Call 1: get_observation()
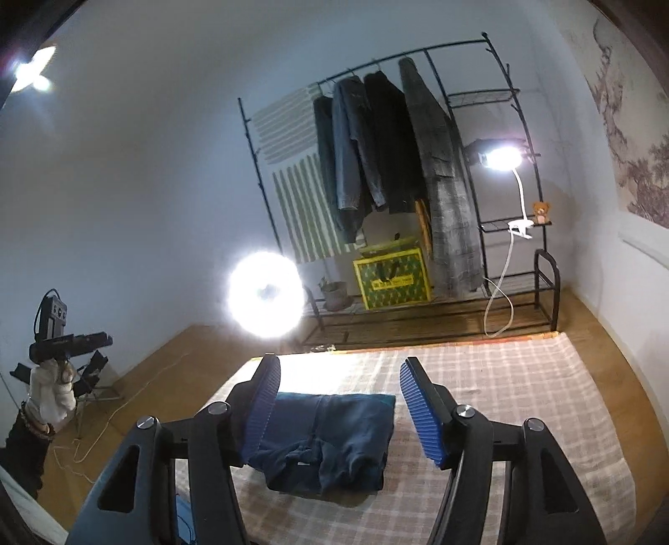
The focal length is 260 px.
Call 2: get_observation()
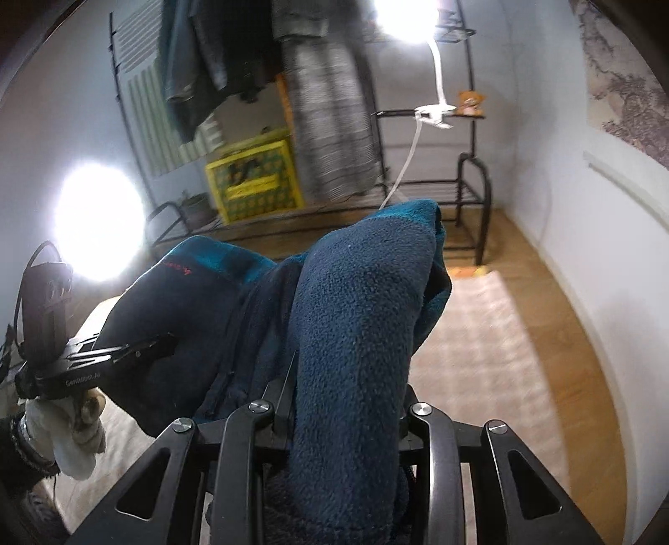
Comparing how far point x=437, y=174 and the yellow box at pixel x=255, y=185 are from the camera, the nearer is the yellow box at pixel x=255, y=185.
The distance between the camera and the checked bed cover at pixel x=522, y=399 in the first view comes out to 42.3 centimetres.
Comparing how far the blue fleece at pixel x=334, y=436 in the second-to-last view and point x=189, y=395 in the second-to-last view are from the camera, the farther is point x=189, y=395 in the second-to-last view.
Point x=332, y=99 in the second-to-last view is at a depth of 92.6 centimetres.
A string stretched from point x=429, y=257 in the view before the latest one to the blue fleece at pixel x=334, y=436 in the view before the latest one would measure 92.2 centimetres.
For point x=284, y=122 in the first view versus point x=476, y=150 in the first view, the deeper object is point x=284, y=122 in the first view.
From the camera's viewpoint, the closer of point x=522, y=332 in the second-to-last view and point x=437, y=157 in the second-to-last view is point x=437, y=157 in the second-to-last view.
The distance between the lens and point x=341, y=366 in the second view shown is 7.1 centimetres.
